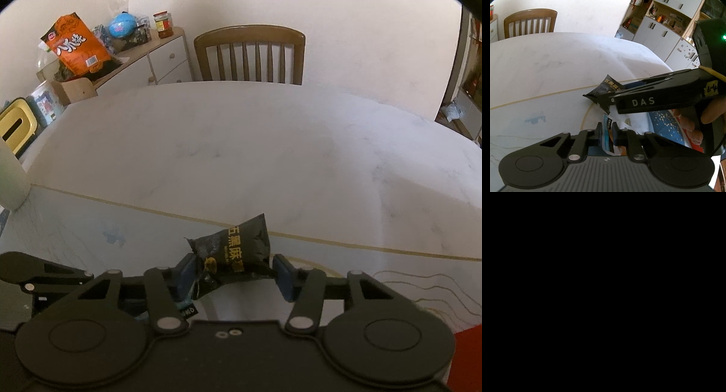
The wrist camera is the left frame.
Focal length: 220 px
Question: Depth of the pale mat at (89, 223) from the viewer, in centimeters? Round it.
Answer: approximately 18 centimeters

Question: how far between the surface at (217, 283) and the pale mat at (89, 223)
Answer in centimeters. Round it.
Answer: approximately 14 centimeters

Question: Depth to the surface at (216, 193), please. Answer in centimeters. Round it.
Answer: approximately 20 centimeters

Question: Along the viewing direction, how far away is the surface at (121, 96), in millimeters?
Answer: approximately 402 millimeters

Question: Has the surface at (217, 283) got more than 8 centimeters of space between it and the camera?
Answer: yep

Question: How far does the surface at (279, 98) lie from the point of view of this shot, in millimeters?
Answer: approximately 307 millimeters

